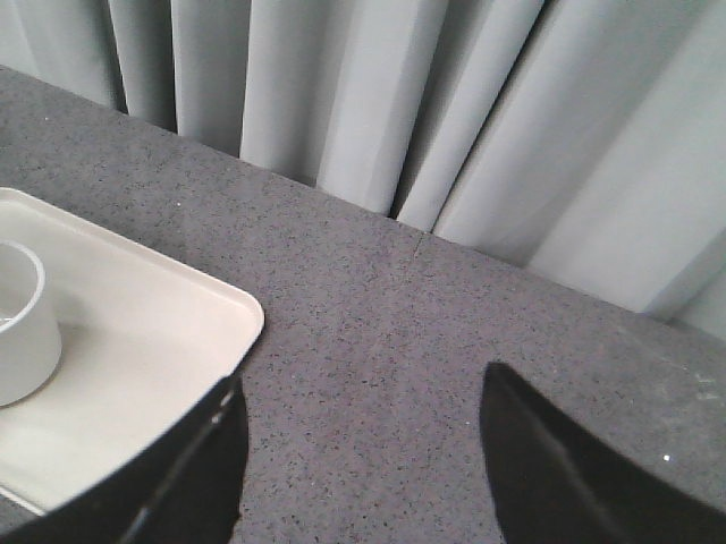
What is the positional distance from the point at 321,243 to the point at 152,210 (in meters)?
0.173

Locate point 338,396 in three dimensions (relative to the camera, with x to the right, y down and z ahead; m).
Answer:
(-0.017, 0.113, 0.461)

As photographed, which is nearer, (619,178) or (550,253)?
(619,178)

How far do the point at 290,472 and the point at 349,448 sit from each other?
0.160ft

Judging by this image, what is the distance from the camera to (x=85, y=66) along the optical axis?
2.109 feet

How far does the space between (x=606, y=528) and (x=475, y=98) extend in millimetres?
479

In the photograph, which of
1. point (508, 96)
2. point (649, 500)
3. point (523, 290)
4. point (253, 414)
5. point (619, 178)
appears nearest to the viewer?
point (649, 500)

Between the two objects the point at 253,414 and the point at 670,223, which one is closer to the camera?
the point at 253,414

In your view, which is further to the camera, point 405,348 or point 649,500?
point 405,348

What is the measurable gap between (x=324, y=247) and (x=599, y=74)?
295 millimetres

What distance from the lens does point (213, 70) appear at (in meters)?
0.625

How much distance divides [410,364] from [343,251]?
0.473ft

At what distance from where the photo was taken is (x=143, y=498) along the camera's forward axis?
0.071 metres

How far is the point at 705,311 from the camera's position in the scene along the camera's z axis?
61.2 centimetres

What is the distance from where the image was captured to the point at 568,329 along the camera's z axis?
0.561 m

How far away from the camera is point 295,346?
0.486 metres

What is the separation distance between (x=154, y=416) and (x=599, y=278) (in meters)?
0.464

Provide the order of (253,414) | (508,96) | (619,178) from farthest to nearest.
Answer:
(619,178) → (508,96) → (253,414)

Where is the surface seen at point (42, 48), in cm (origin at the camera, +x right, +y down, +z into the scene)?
(-36.3, -24.2, 64.5)

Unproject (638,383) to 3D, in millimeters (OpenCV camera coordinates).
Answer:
(262, 117, 529)

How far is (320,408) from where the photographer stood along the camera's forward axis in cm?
45.0

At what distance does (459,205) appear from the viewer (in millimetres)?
586

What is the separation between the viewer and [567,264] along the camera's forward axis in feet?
2.066
